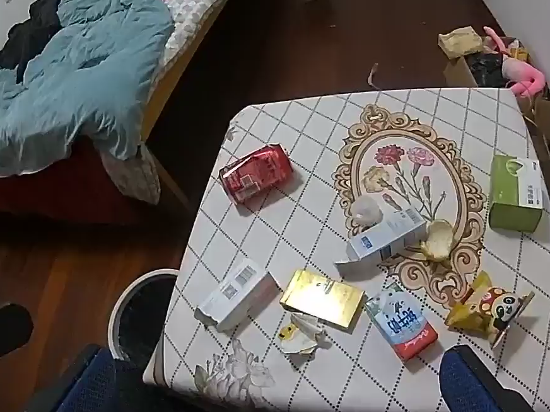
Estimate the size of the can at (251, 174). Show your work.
Actual size ≈ 11.0 cm
Endpoints: (225, 188), (287, 157)
Apparent size = √((287 − 225)² + (188 − 157)²) = 69 px
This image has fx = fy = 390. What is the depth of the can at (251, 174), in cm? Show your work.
Distance from the camera = focal length × actual size ÷ apparent size = 390 × 11.0 ÷ 69 = 62.2 cm
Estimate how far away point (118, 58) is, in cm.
99.2
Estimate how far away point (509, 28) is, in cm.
114.9
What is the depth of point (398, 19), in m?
1.62
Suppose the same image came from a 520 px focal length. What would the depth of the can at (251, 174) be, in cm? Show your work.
Distance from the camera = focal length × actual size ÷ apparent size = 520 × 11.0 ÷ 69 = 82.9 cm
